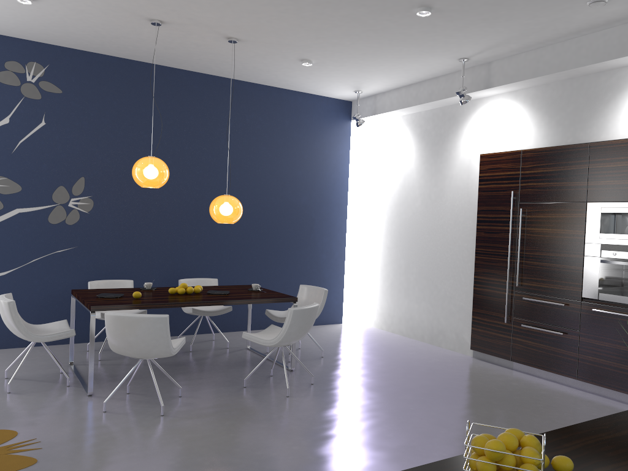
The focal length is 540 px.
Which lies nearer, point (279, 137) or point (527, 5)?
point (527, 5)

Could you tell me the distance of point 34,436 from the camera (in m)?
3.79

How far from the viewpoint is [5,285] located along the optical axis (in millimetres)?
6128

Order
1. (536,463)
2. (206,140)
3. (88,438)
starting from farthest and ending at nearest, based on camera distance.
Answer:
(206,140)
(88,438)
(536,463)

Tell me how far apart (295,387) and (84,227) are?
3.29 m

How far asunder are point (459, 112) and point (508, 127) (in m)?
0.83

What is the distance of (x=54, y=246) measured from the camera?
637 centimetres

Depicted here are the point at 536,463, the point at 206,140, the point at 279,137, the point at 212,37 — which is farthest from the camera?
the point at 279,137

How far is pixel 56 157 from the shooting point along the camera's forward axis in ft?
20.8

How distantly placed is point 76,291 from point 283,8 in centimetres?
340

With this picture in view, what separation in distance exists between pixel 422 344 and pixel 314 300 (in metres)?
1.81

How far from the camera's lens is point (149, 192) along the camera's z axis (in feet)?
22.7

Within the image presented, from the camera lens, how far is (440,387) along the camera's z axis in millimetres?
5393

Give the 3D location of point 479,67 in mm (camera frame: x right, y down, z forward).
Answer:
(1941, -1963, 6365)

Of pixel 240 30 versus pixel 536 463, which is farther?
pixel 240 30

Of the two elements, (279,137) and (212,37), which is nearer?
(212,37)

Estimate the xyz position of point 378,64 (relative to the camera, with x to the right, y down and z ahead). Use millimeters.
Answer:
(768, -2046, 6514)

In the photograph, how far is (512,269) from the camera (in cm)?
619

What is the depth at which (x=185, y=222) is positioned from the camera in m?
7.19

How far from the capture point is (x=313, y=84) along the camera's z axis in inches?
298

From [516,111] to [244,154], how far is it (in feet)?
11.7

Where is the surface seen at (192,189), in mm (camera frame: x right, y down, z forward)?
(-1610, -615, 7227)

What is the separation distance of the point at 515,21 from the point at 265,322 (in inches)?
198
